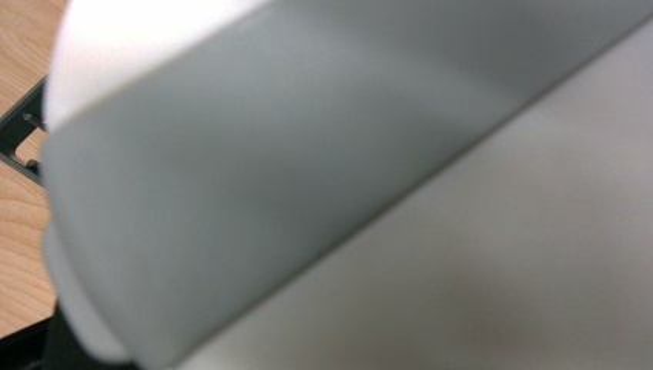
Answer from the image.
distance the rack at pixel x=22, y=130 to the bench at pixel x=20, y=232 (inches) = 6.4
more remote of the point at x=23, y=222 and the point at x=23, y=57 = point at x=23, y=57
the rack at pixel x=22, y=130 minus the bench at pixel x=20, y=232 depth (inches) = -4.5
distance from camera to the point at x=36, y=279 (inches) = 7.8
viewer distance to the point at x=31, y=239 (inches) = 8.2
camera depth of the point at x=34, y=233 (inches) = 8.3
